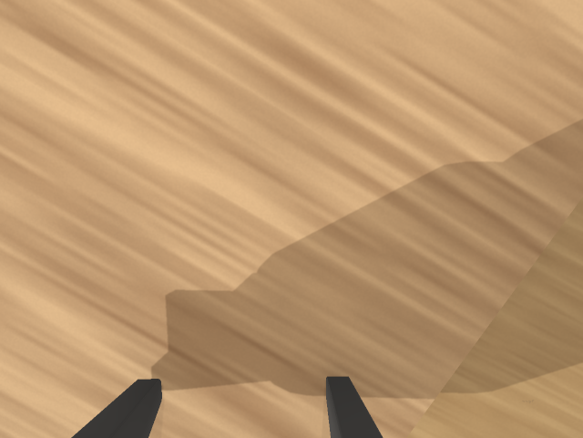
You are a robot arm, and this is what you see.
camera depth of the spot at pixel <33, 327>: 131 millimeters
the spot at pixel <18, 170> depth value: 122 millimeters
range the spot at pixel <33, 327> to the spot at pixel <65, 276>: 20 millimeters
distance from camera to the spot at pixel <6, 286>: 129 millimeters
